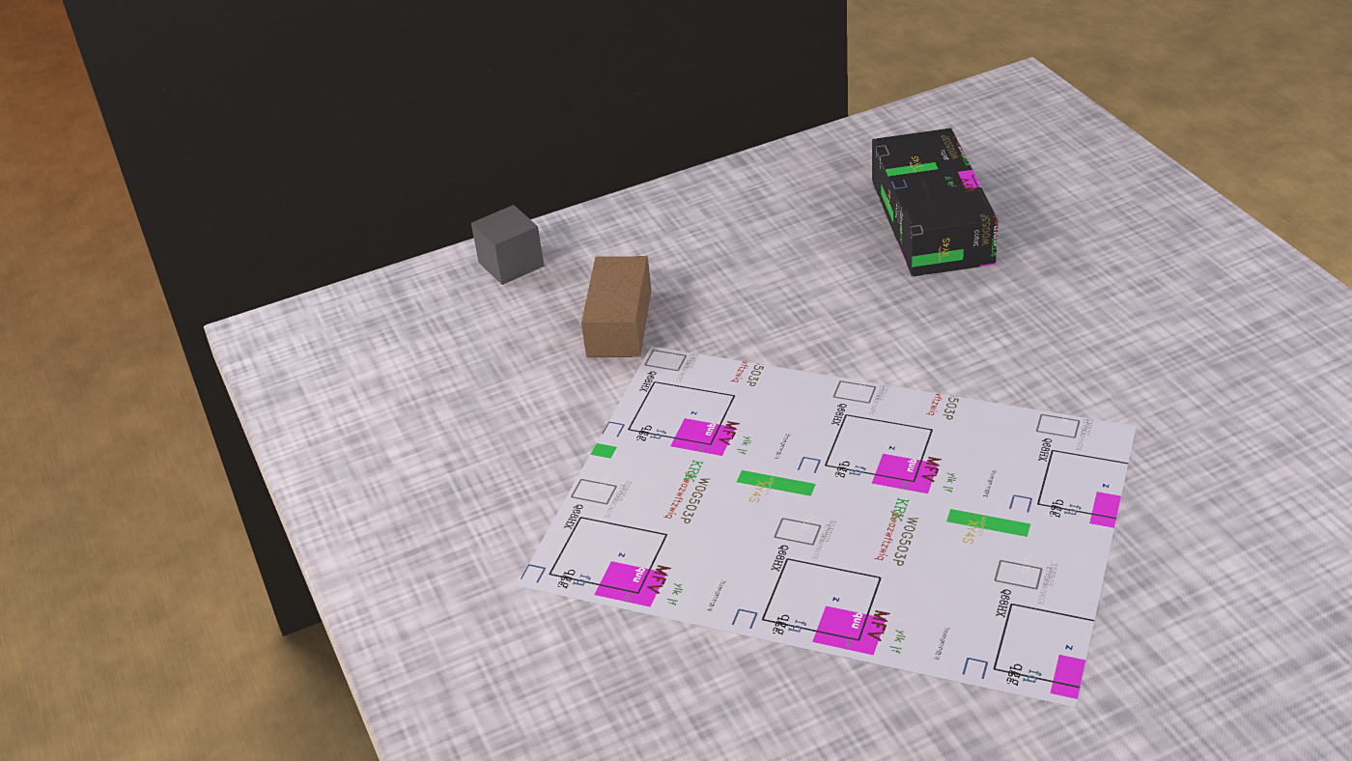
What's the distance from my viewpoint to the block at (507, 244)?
About 1090 millimetres from the camera.
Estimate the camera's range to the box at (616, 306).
I'd estimate 1030 millimetres.
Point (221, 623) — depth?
Maybe 1732 millimetres.
